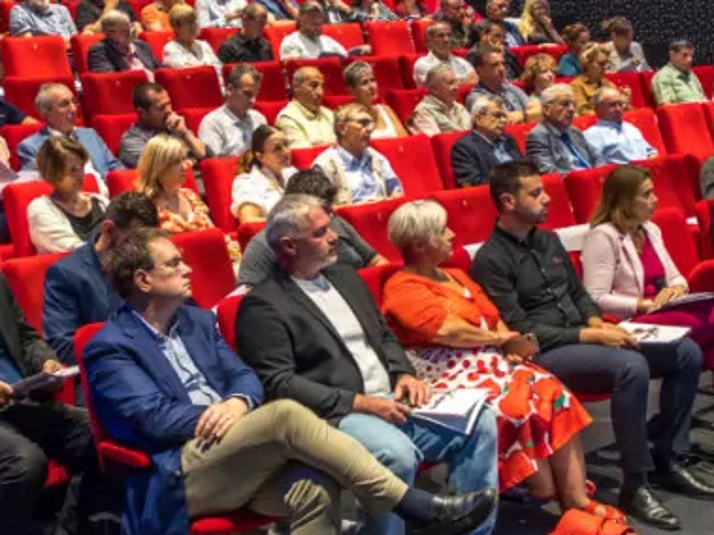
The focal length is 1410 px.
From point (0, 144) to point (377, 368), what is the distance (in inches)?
90.5

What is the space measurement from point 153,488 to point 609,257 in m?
1.79

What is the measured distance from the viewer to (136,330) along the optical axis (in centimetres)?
340

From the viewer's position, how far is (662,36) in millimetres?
11059

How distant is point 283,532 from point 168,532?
78 centimetres

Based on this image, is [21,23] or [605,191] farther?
[21,23]

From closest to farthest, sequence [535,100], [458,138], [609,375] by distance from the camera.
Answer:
1. [609,375]
2. [458,138]
3. [535,100]

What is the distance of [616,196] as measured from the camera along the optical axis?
4416 mm

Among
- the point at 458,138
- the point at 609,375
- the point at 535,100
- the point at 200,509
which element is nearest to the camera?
the point at 200,509

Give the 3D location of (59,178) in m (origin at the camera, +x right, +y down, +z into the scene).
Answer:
(-0.94, -0.29, 4.46)

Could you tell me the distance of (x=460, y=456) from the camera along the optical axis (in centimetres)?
357

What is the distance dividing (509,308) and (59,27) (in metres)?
4.54

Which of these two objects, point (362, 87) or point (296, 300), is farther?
point (362, 87)

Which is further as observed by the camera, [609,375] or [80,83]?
[80,83]

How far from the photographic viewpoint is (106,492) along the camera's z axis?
345cm

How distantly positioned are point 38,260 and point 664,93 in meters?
5.51

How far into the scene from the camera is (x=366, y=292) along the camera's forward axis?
376cm

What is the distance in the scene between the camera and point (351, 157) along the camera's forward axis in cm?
583

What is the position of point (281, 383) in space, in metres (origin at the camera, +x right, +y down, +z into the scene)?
(-0.18, 0.28, 3.44)

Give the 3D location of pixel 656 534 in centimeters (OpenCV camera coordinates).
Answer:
(80, 71, 383)

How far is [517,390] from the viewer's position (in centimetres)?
363

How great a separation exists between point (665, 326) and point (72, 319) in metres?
1.70

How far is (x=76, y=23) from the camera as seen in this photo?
8014 millimetres
